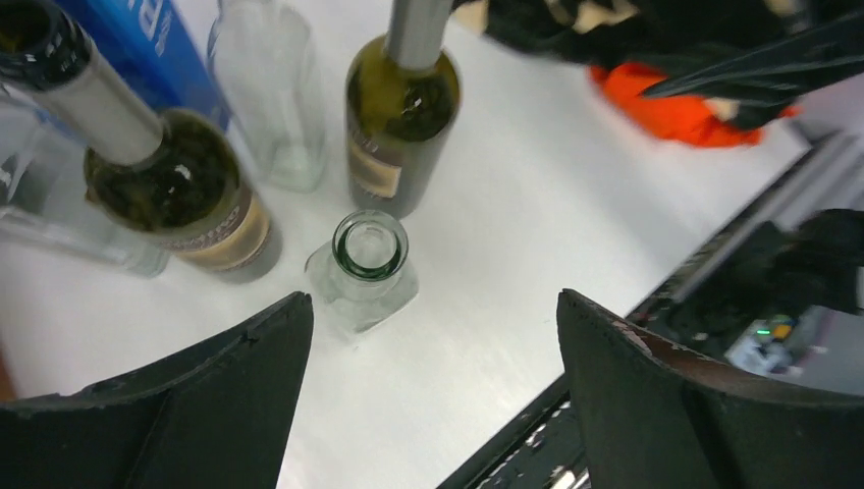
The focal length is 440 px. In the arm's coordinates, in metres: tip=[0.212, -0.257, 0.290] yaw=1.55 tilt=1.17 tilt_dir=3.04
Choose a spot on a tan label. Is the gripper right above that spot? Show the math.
Tan label: at (226, 249)
Going straight down, the gripper lands at: (383, 347)
Offset right in the picture ≈ -0.111 m
Offset up in the picture ≈ 0.056 m
Picture right, in the arm's axes = (cos(yaw), sin(yaw)) = (cos(1.55), sin(1.55)) = (0.021, 1.000)
Picture up, in the arm's axes = (-sin(yaw), cos(yaw)) = (-1.000, 0.021)
Move = offset right · picture right + offset up · picture up = -0.111 · (0.021, 1.000) + 0.056 · (-1.000, 0.021) = (-0.058, -0.110) m
New position = tip + move = (0.212, -0.257) + (-0.058, -0.110) = (0.154, -0.367) m
Length of the move = √((-0.058)² + (-0.110)²) = 0.124 m
Lined up (within 0.02 m)? 0.124 ≥ 0.02, so no
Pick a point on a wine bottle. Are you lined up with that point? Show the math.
Wine bottle: at (403, 78)
Going straight down, the gripper lands at: (383, 347)
Offset right in the picture ≈ -0.006 m (measured in the arm's xy plane; from this camera angle, the point appears right of the landing spot)
Offset up in the picture ≈ 0.134 m
Picture right, in the arm's axes = (cos(yaw), sin(yaw)) = (cos(1.55), sin(1.55)) = (0.021, 1.000)
Picture up, in the arm's axes = (-sin(yaw), cos(yaw)) = (-1.000, 0.021)
Move = offset right · picture right + offset up · picture up = -0.006 · (0.021, 1.000) + 0.134 · (-1.000, 0.021) = (-0.134, -0.003) m
New position = tip + move = (0.212, -0.257) + (-0.134, -0.003) = (0.078, -0.260) m
Length of the move = √((-0.134)² + (-0.003)²) = 0.134 m
Lined up (within 0.02 m)? 0.134 ≥ 0.02, so no
